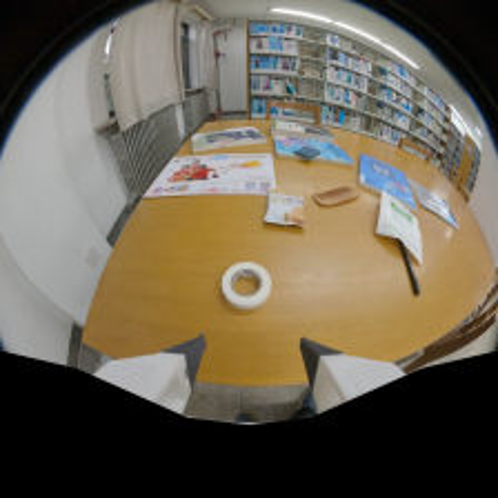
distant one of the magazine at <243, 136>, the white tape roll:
The magazine.
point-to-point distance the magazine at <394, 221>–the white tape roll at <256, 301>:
34.5 centimeters.
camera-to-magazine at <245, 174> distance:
45.7 centimeters.
